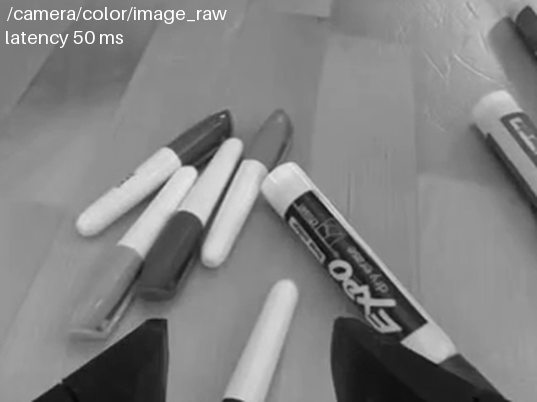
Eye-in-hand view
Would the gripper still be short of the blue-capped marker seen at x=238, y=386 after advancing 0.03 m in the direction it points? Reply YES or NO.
YES
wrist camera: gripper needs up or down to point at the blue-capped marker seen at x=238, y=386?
The gripper should go down.
